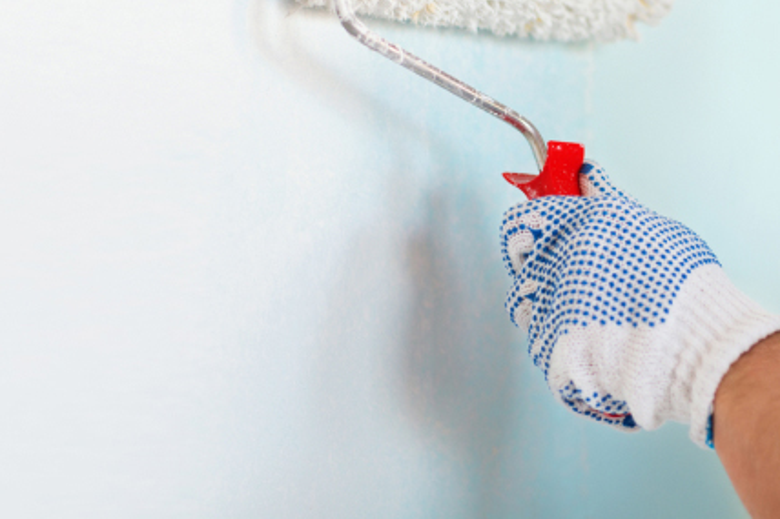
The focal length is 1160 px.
The camera sees the glove cuff at a depth of five hundred sixteen millimetres.
Side to side, the width of the white knitted glove at (626, 308) is about ninety-nine millimetres.
